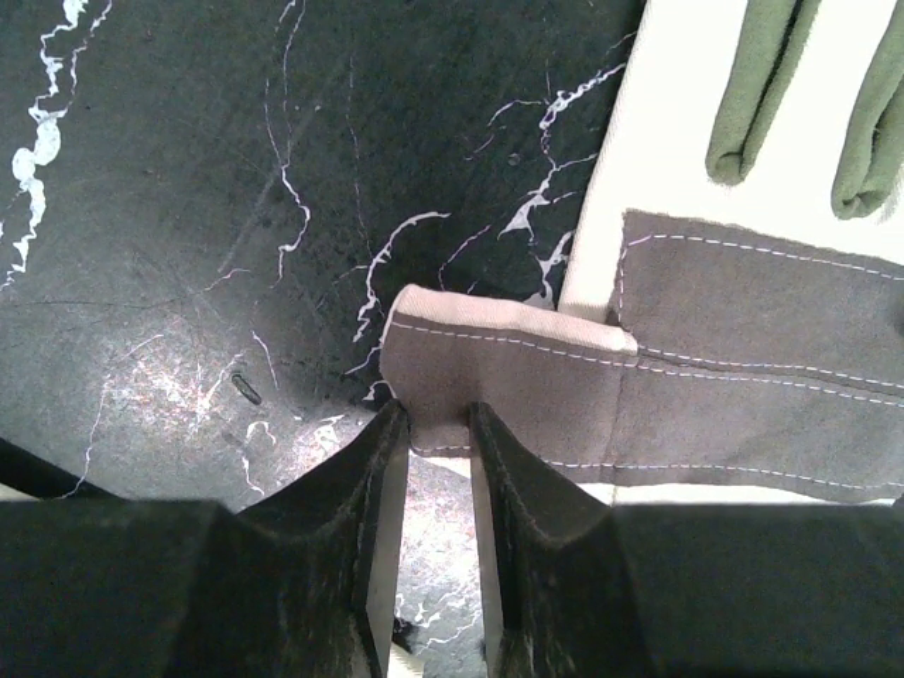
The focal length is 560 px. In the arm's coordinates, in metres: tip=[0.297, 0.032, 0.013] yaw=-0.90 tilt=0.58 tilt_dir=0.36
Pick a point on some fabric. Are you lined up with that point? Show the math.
Fabric: pixel (777, 24)
Going straight down, the gripper lands at: (438, 413)
Error right in the image ≈ 0.078 m
Error up in the image ≈ 0.095 m
Image right, in the arm's axes = (cos(yaw), sin(yaw)) = (cos(-0.90), sin(-0.90)) = (0.622, -0.783)
Image up, in the arm's axes = (-sin(yaw), cos(yaw)) = (0.783, 0.622)
Move = error right × image right + error up × image up = 0.078 × (0.622, -0.783) + 0.095 × (0.783, 0.622) = (0.123, -0.002) m
Goal = tip + move = (0.297, 0.032) + (0.123, -0.002) = (0.420, 0.030) m
Length of the move = √(0.123² + (-0.002)²) = 0.123 m
Lined up (within 0.02 m)? 0.123 ≥ 0.02, so no
